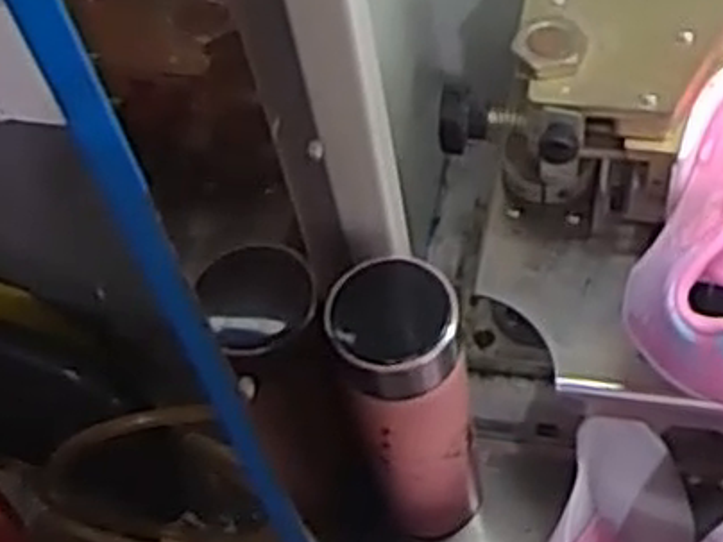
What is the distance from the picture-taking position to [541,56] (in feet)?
1.97

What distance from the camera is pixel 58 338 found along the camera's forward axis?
995 millimetres

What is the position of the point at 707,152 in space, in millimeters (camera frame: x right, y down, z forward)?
(183, -62, 610)

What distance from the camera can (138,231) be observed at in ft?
1.16

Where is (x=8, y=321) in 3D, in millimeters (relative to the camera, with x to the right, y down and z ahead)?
(-275, 41, 967)

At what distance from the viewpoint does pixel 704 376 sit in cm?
52.9

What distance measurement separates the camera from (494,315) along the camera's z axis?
797 mm

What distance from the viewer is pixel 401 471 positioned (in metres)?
0.65

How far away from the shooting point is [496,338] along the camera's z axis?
31.29 inches

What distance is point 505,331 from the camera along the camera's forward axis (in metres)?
0.79

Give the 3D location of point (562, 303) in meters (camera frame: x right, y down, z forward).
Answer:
(0.115, 0.018, 0.660)

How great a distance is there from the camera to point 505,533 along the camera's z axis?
0.77m
